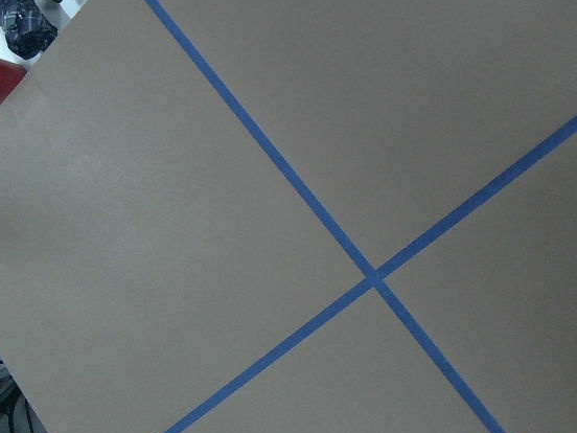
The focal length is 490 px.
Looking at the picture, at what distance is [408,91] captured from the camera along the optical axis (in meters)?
0.41

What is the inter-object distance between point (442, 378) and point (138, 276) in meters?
0.30

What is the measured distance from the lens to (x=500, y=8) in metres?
0.39

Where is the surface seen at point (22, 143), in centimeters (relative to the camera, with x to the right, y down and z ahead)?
(-29.5, -8.1, 53.2)

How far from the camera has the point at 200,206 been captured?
1.542ft

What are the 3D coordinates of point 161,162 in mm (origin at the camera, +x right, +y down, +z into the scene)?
(-126, -54, 481)

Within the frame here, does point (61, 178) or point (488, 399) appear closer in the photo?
point (488, 399)

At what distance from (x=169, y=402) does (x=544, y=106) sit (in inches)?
16.99

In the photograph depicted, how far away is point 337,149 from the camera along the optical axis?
429mm

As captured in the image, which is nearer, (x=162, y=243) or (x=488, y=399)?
(x=488, y=399)

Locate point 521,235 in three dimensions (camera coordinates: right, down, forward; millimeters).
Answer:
(183, 15, 388)

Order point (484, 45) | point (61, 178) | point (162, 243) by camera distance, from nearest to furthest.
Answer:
1. point (484, 45)
2. point (162, 243)
3. point (61, 178)

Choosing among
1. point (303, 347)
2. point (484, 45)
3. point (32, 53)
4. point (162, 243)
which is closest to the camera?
point (484, 45)

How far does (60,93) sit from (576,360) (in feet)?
1.78

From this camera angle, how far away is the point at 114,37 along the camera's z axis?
49.2 centimetres

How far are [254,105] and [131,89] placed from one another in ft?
0.45

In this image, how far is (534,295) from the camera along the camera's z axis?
387 millimetres

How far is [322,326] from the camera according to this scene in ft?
1.44

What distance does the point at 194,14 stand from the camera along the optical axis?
46.4 cm

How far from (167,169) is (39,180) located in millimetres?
161

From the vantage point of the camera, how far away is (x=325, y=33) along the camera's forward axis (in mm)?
428

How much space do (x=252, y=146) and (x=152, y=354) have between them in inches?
9.20
